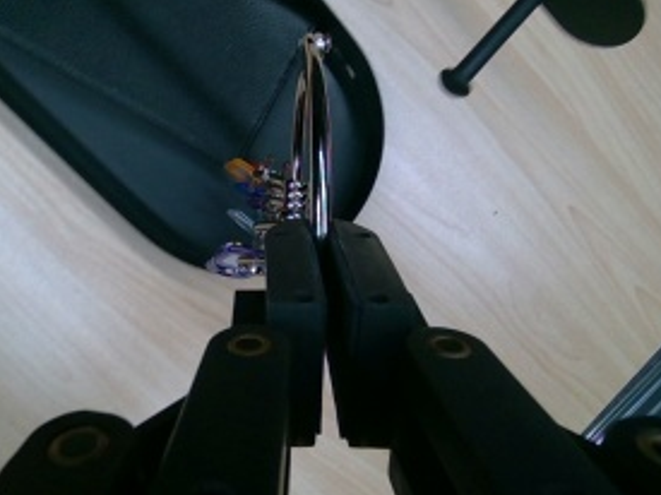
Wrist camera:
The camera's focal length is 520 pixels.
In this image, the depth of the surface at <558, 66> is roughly 34.4 cm.
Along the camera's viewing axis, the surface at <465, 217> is 33.9 cm out.
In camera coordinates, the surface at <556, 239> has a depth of 35.6 cm.
